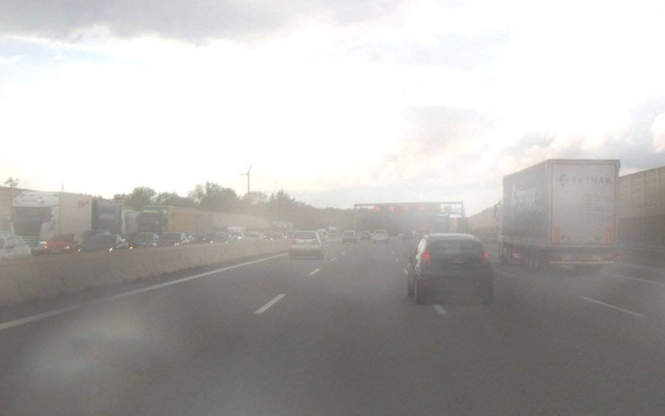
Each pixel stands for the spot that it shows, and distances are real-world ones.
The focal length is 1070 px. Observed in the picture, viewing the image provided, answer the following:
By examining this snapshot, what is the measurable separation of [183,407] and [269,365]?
2989 millimetres

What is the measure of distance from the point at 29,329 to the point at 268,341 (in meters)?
4.18

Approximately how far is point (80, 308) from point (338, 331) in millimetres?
6870

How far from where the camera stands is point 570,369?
11.6 meters

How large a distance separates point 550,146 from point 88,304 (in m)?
19.8

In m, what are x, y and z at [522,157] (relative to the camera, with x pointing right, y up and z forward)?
(6.74, 1.70, 37.66)

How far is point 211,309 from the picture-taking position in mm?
20728

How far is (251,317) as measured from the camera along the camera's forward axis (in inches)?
747

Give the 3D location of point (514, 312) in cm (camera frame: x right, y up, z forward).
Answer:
(347, -190, 2016)

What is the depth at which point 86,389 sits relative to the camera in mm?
10331

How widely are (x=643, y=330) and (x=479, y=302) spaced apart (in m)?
6.66

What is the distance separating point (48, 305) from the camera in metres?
21.9

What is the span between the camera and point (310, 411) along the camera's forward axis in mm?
9007

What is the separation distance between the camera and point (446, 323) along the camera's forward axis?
17630mm

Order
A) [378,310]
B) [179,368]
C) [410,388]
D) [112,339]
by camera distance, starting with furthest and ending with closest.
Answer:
[378,310]
[112,339]
[179,368]
[410,388]

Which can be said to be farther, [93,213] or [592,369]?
[93,213]

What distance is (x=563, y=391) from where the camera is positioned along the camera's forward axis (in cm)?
1024

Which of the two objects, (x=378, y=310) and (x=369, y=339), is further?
(x=378, y=310)

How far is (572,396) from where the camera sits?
9.96m

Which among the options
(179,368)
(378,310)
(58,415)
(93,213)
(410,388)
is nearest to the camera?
(58,415)

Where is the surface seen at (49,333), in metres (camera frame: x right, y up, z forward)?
(-4.21, -1.79, 16.09)

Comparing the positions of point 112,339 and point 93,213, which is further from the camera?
point 93,213

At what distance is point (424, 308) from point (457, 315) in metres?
1.65
